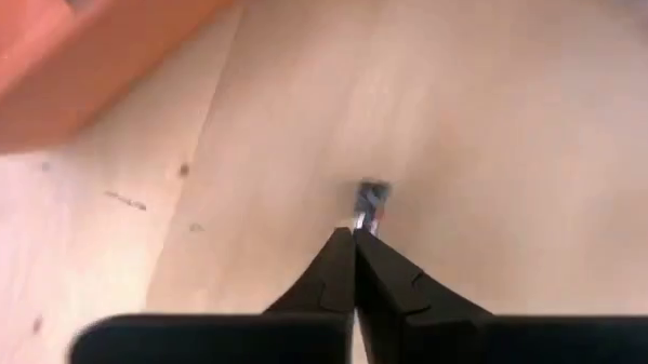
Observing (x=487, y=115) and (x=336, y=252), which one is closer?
(x=336, y=252)

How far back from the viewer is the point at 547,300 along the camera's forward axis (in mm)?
125

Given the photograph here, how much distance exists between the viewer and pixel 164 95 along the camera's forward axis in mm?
133

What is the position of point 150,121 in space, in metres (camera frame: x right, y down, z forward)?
(-0.066, -0.023, 0.133)

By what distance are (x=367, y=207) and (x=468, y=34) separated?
0.237 feet

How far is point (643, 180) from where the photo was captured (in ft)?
0.40

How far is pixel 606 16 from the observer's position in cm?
12.3

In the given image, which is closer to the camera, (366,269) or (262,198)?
(366,269)

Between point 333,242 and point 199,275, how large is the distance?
0.07 meters

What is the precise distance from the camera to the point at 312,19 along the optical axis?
0.13 metres

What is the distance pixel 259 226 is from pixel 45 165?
88 millimetres

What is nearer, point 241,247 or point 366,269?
point 366,269

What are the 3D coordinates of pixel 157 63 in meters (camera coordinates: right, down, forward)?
(-0.062, -0.045, 0.131)

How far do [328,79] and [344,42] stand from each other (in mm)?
15

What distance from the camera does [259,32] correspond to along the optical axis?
0.13 metres

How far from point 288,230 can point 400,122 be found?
57 millimetres

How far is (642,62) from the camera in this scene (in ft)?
0.40

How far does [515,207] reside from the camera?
0.12 m

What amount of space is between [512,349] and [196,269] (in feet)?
0.39

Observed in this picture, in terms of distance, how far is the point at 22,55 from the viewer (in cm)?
8.0

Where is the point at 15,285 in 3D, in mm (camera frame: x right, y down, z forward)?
(-123, 42, 137)
